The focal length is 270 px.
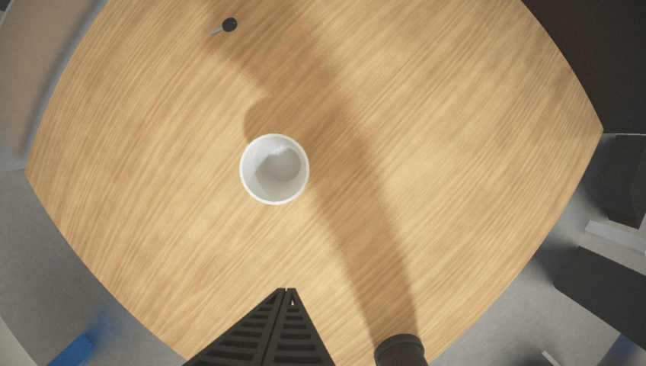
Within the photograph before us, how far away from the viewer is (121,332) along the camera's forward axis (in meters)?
1.42

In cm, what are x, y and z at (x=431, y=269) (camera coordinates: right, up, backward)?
(17.1, -13.6, -39.1)

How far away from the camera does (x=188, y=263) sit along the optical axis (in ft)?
1.26

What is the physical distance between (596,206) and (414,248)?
7.298 feet

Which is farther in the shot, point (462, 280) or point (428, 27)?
point (462, 280)

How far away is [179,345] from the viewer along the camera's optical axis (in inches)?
16.05

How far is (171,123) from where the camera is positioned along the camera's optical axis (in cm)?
35.6

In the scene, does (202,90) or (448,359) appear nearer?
(202,90)

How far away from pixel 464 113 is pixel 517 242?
25.0 cm

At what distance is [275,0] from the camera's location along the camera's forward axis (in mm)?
335

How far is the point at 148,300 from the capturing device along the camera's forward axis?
1.293 feet

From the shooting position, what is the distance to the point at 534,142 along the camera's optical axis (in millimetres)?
367

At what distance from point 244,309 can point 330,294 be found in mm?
143

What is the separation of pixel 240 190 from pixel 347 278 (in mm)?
204

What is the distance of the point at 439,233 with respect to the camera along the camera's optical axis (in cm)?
38.4

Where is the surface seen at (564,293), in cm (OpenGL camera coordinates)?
(173.3, -78.9, -129.1)
